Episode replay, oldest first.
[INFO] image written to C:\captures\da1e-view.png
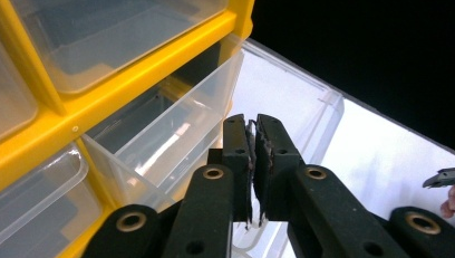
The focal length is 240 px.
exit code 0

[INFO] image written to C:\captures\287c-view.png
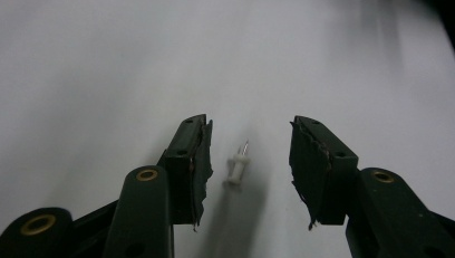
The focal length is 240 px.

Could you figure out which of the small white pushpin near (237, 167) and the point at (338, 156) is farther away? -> The small white pushpin near (237, 167), I'd say.
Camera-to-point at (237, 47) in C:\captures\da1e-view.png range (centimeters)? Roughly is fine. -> The camera is 17 cm from the point at (237, 47) in C:\captures\da1e-view.png.
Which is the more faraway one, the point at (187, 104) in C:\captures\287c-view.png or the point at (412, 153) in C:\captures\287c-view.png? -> That's the point at (412, 153) in C:\captures\287c-view.png.
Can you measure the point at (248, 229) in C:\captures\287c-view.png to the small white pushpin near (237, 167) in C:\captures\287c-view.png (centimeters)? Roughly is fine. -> Looks like 3 cm.
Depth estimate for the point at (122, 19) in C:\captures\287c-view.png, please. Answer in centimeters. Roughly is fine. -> Around 15 cm.
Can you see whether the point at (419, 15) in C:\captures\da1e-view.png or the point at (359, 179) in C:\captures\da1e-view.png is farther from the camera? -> Looks like the point at (419, 15) in C:\captures\da1e-view.png.
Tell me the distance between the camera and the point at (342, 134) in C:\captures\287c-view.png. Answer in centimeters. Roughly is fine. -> It's roughly 15 cm from the lens.
